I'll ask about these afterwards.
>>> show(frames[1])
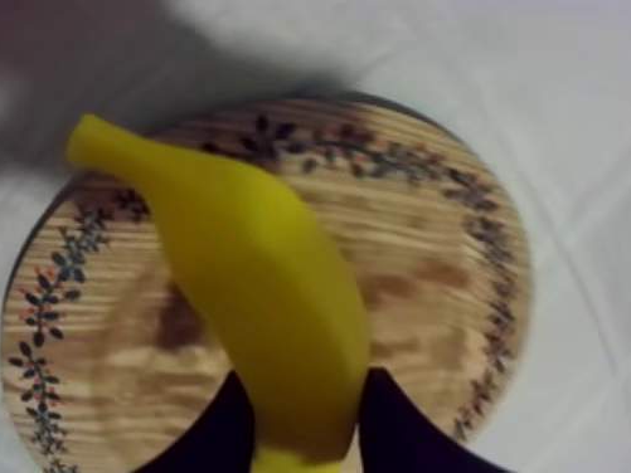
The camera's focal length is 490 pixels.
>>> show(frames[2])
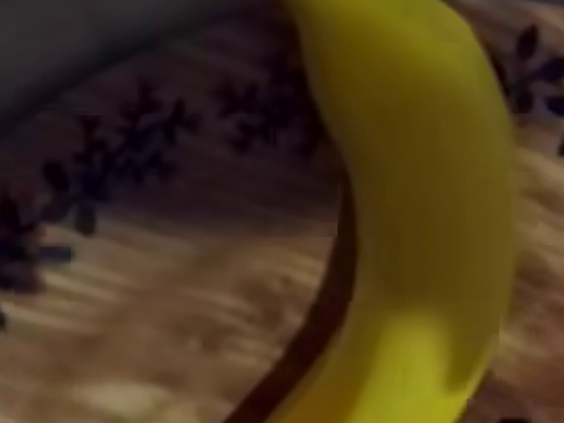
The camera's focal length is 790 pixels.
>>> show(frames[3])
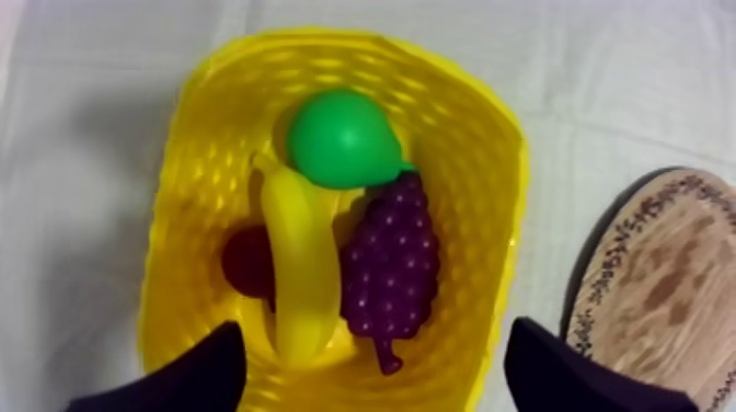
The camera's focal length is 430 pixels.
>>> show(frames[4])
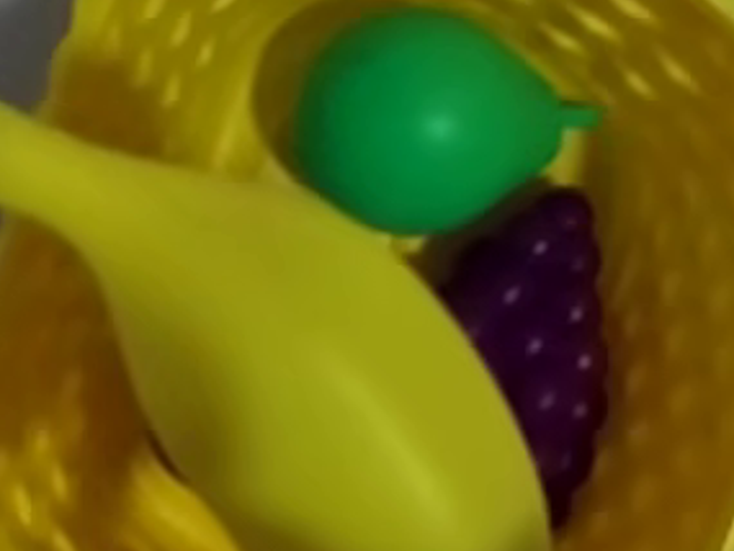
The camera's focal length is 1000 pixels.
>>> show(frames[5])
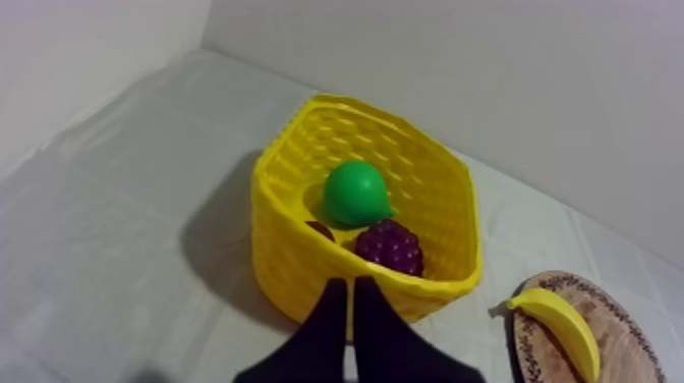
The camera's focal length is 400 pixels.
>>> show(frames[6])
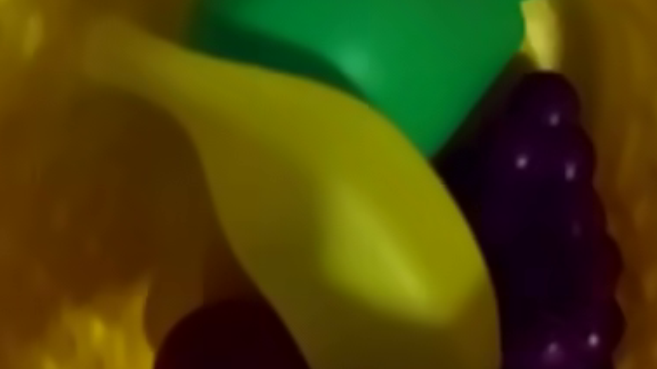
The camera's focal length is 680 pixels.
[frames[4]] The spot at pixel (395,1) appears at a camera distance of 27.4 cm.
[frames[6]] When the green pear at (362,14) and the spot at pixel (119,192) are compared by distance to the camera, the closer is the green pear at (362,14).
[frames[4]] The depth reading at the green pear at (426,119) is 26.5 cm.
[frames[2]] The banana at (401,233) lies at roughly 15.9 cm from the camera.
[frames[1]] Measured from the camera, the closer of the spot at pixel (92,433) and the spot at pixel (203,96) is the spot at pixel (203,96).
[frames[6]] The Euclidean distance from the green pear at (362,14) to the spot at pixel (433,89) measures 2.0 cm.
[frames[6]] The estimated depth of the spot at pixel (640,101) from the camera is 15.6 cm.
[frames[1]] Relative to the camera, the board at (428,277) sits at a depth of 26.0 cm.
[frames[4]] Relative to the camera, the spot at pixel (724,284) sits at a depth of 25.6 cm.
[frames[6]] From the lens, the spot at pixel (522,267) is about 15.4 cm away.
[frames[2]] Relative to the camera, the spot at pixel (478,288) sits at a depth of 16.3 cm.
